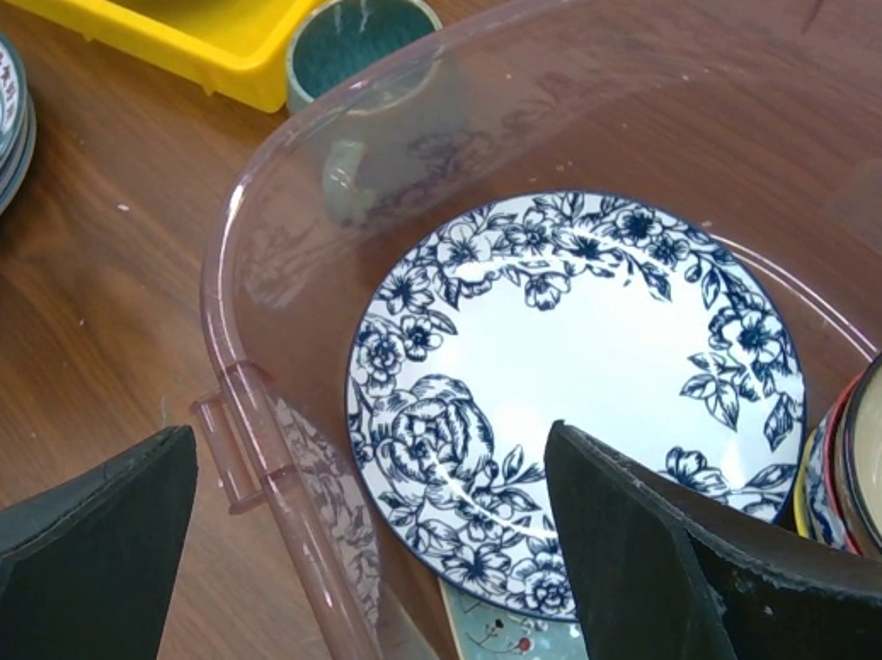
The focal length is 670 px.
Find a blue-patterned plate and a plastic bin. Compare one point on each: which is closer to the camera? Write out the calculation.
Blue-patterned plate: pixel (589, 310), depth ≈ 35.1 cm
Plastic bin: pixel (726, 92), depth ≈ 30.9 cm
Depths: 30.9 < 35.1
Closer: plastic bin
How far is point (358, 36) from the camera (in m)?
0.412
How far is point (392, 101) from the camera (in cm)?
28.2
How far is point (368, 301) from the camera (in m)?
0.358
